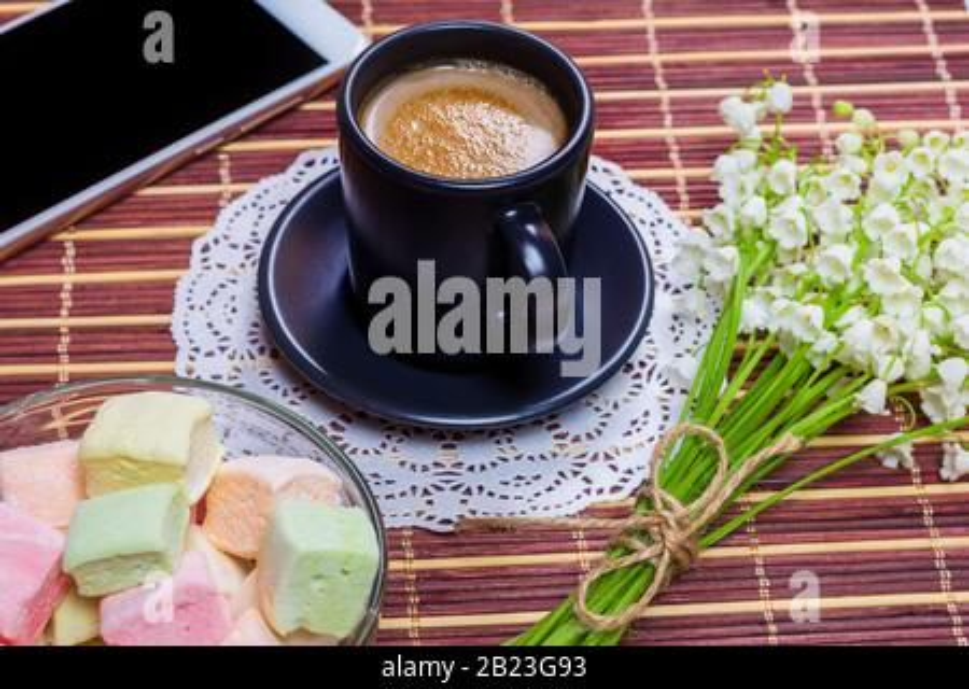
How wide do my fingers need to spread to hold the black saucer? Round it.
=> About 11 cm.
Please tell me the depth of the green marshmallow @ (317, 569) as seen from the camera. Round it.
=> Somewhere near 56 cm.
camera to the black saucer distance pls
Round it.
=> The camera is 63 cm from the black saucer.
